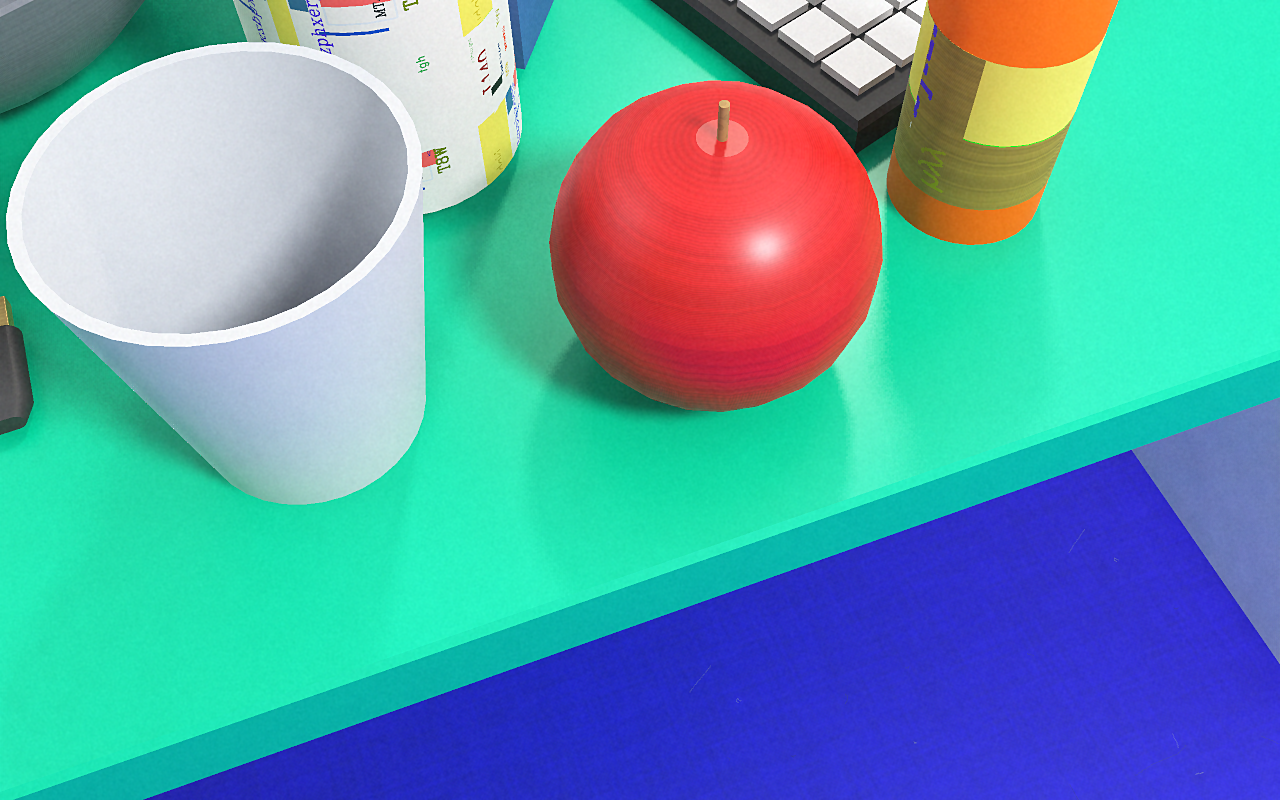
[INFO] the cup @ (237, 240) observed depth: 31 cm
[INFO] viewer distance to the spot at (197, 88): 28 cm
[INFO] range to the spot at (524, 281): 35 cm
[INFO] measured depth of the spot at (1241, 217): 36 cm
[INFO] the cup @ (237, 240)–the spot at (197, 88) distance: 4 cm
[INFO] lens-to-spot at (1026, 188) distance: 34 cm
[INFO] Euclidean distance the spot at (162, 167) to the spot at (1241, 217): 30 cm
[INFO] the spot at (1026, 188) to the spot at (237, 296) straight line: 22 cm
